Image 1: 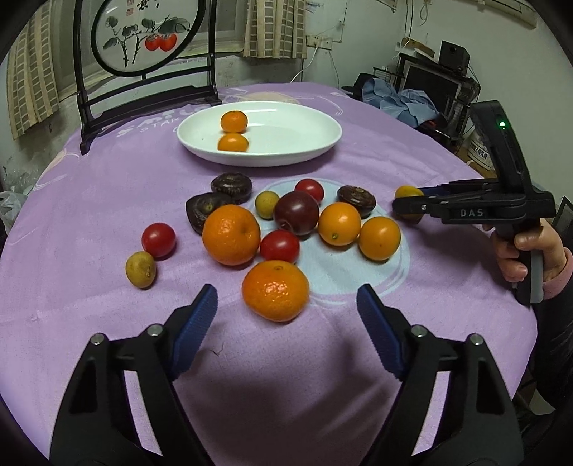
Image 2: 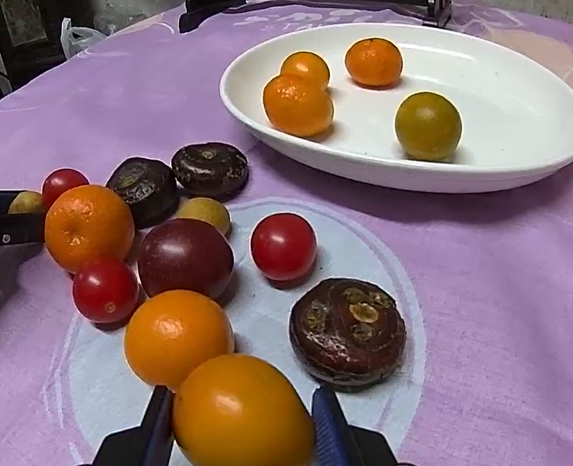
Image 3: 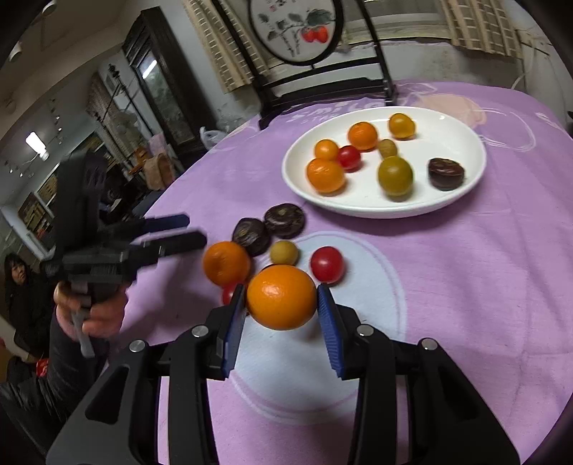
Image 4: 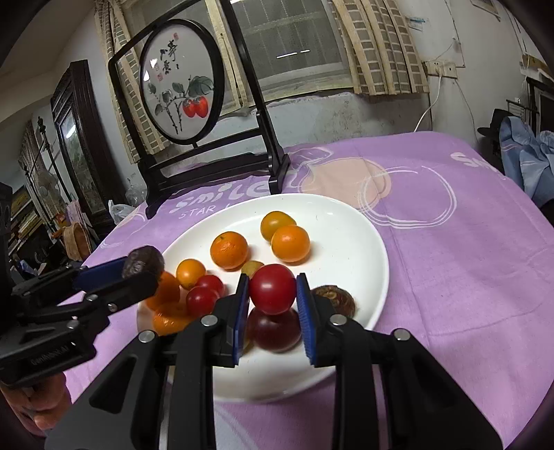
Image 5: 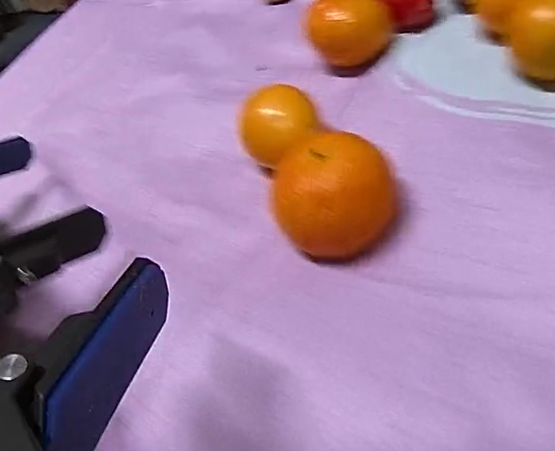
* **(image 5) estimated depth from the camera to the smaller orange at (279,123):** 0.189 meters
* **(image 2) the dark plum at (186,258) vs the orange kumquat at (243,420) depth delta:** 0.060 meters
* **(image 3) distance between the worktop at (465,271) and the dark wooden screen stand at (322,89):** 0.504 meters
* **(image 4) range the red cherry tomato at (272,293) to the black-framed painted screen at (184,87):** 0.419 meters
